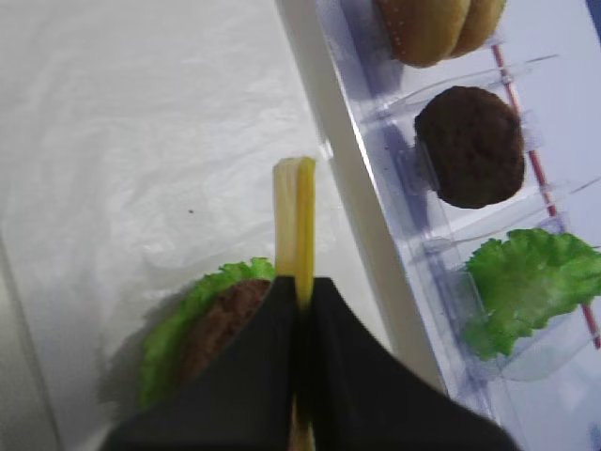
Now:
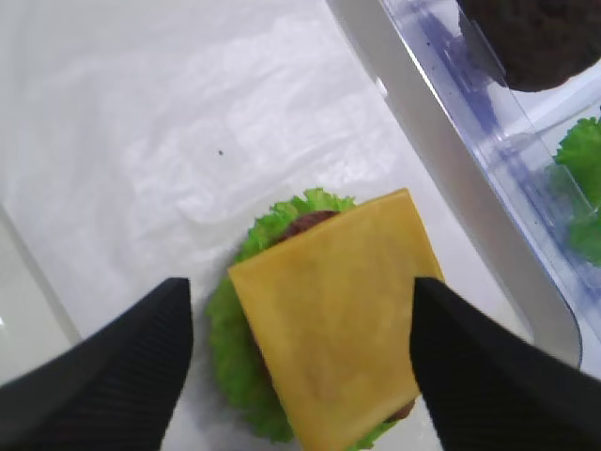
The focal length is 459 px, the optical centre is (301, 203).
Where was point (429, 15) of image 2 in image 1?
[392, 125]
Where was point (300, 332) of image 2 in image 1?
hidden
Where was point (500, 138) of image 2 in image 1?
[427, 237]
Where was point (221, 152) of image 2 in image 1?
[191, 211]
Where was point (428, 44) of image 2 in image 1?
[386, 149]
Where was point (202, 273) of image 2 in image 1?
[148, 309]
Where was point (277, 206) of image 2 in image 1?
[226, 266]
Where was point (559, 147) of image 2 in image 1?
[471, 256]
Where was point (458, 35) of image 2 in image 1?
[412, 146]
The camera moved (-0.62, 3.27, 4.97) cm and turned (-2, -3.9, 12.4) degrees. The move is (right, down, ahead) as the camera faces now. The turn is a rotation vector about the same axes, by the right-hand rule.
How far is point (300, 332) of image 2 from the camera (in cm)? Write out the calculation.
Match in image 1: hidden, so can't triangulate
Depth: about 18.2 cm
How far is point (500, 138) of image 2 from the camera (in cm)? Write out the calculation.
Match in image 1: (427, 237)
Lens distortion: small
With the camera's turn undone = (427, 237) rotated by (2, 3.9, -12.4) degrees = (464, 190)
Disparity in y = 190 - 138 = 52 px
Pixels from centre = 190 - 203 = -13 px
Depth = (focal length * move down - pixels from centre * move ahead) / disparity = (459 * 3.27 - (-13) * 4.97) / 52 = (1500.93 - (-64.61)) / 52 = 1565.54 / 52 = 30.1 cm
